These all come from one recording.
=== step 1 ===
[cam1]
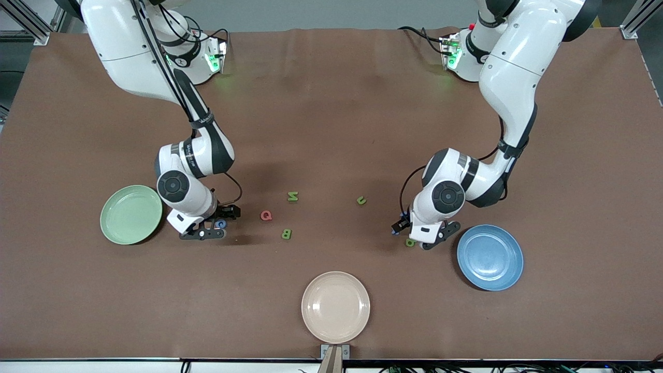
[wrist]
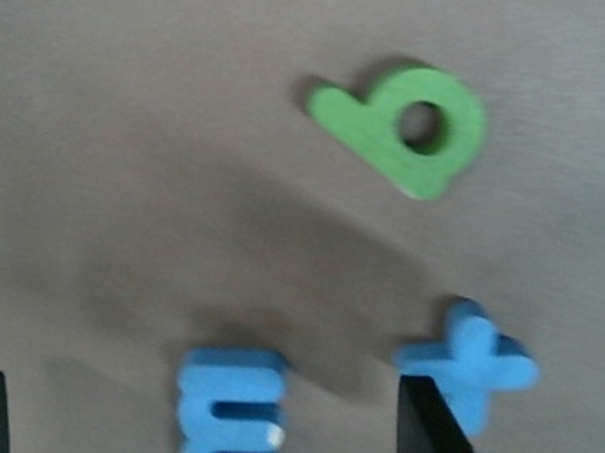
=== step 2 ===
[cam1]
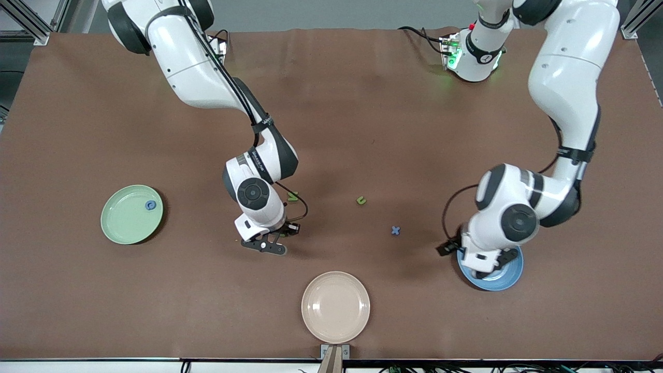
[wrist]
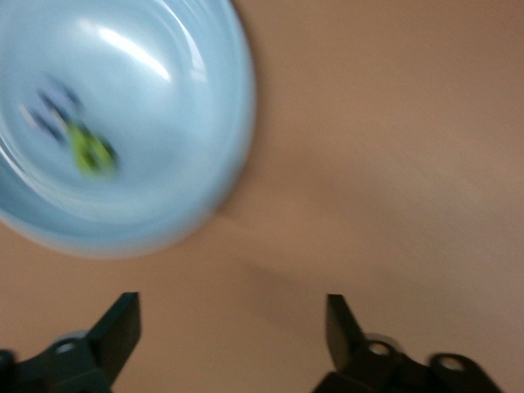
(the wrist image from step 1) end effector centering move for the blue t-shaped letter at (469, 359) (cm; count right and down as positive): 6.0, -1.9
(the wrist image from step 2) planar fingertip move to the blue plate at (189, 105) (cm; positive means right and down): -3.1, -10.9
